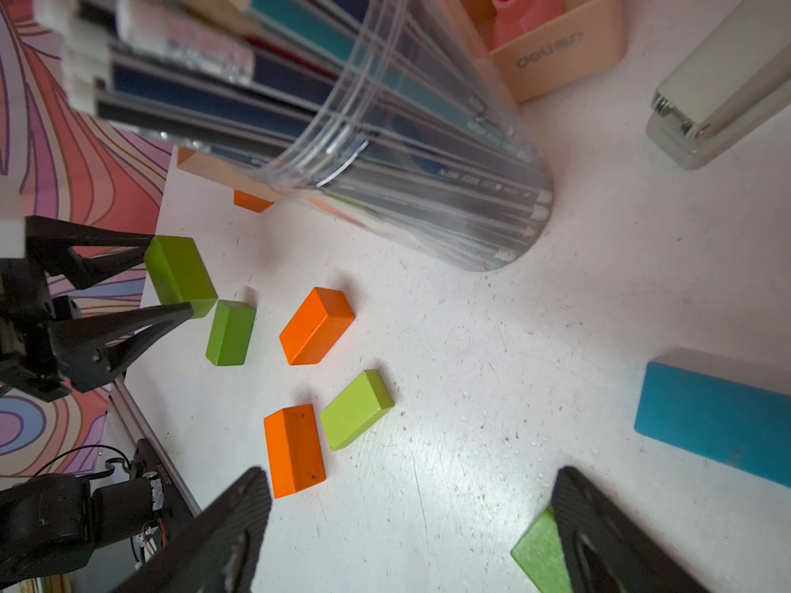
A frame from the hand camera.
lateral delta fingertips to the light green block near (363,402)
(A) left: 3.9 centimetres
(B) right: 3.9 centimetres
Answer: A
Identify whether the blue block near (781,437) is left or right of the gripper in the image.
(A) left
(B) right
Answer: B
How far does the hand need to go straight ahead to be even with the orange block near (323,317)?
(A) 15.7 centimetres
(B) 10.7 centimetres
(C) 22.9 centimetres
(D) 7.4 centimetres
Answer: A
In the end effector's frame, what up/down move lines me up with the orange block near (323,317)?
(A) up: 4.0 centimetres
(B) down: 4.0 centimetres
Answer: B
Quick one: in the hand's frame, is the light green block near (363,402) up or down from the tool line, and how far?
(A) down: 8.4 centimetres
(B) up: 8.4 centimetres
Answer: A
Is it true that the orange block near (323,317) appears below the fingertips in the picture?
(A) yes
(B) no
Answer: B
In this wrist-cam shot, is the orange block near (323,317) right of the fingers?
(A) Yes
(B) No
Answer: B
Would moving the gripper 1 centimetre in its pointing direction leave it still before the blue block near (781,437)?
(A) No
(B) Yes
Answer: B
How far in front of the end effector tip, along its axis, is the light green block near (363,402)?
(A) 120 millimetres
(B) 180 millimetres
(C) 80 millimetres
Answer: A
